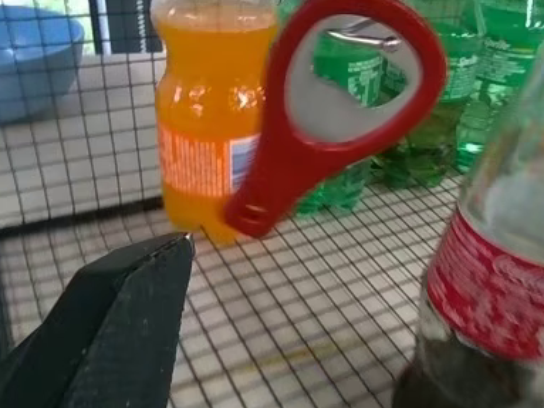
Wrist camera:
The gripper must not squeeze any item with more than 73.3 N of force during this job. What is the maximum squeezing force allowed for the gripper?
The maximum squeezing force allowed is 73.3 N.
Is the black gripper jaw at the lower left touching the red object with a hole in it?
No, there is a visible gap between the jaw and the red object.
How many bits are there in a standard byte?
Eight bits
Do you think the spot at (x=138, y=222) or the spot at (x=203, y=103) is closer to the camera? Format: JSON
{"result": "spot at (x=203, y=103)"}
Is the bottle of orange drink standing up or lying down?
Standing upright
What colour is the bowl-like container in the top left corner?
The bowl-like container is blue.
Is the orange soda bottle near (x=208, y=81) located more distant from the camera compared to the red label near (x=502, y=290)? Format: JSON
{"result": true}
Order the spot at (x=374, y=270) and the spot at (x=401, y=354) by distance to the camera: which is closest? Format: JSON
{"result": "spot at (x=401, y=354)"}
